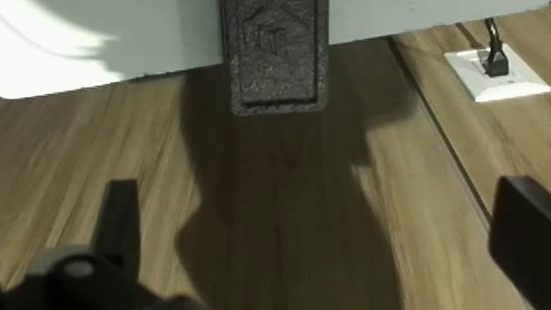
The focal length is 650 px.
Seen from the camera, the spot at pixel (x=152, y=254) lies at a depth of 67 centimeters.
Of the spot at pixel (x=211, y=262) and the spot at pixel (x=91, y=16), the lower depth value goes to the spot at pixel (x=91, y=16).
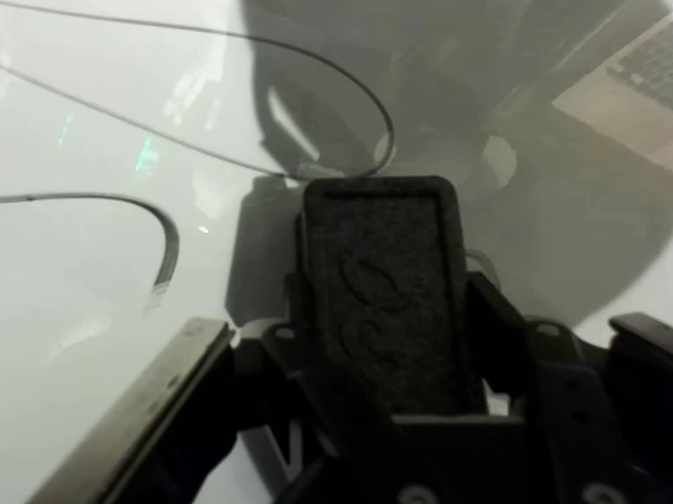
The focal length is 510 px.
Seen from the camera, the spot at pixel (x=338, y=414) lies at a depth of 9 centimeters.
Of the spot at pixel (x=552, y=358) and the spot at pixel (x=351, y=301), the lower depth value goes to the spot at pixel (x=552, y=358).
